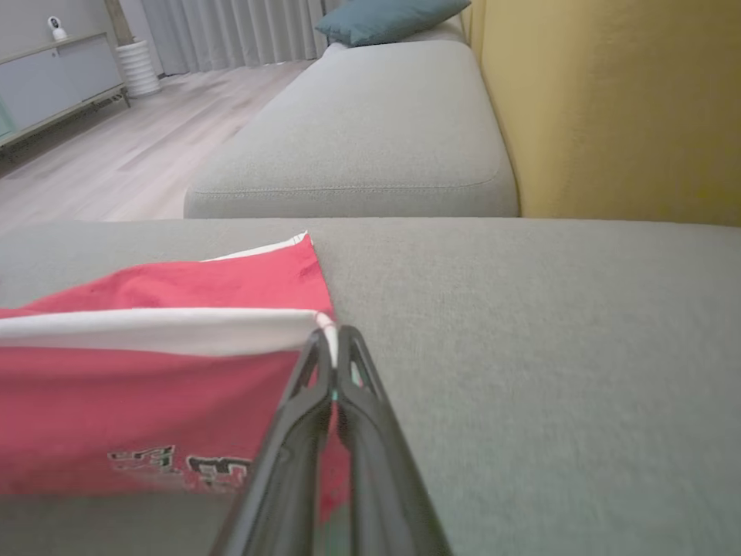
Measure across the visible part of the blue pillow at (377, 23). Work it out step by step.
True size: about 52.1 cm
Opposite edges: (316, 23), (441, 23)
Size in the image = 441 - 316 = 125 px
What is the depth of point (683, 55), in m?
0.341
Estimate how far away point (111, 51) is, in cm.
262.0
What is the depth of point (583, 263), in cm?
31.7
